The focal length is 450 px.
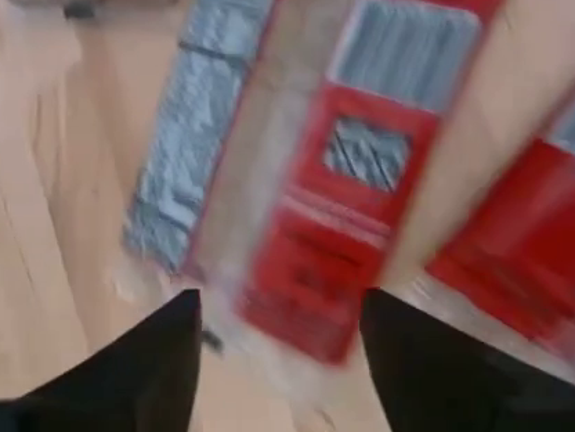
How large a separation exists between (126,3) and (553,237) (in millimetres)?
181

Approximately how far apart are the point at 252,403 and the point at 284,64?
12.7cm

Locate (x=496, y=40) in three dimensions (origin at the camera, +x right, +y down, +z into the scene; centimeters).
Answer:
(6.2, -5.2, 14.0)

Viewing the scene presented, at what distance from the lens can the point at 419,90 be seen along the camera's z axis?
0.144m

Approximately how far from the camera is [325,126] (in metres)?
0.148

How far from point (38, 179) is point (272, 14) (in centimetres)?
13.7

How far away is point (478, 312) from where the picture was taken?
0.139 metres

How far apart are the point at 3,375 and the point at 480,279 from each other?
0.761 feet

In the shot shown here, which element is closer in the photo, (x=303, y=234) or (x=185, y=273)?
(x=303, y=234)

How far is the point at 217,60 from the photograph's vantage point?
0.170m

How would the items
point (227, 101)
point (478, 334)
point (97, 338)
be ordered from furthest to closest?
point (97, 338)
point (227, 101)
point (478, 334)

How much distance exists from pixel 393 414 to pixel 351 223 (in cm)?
6.7

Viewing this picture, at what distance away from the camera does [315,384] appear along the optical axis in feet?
0.528

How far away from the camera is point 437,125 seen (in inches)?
5.61

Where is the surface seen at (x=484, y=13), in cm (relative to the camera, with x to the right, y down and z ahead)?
(5.8, -6.0, 14.0)

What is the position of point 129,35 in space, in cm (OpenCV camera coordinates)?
(-6.8, -7.7, 18.7)

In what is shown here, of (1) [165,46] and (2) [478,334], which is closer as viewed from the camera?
(2) [478,334]

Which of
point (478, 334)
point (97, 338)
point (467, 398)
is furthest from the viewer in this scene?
point (97, 338)

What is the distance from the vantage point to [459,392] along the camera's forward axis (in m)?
0.069

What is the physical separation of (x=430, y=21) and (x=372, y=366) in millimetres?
105

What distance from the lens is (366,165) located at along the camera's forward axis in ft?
0.469

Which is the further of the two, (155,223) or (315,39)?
(155,223)

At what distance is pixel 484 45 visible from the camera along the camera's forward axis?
0.141 meters
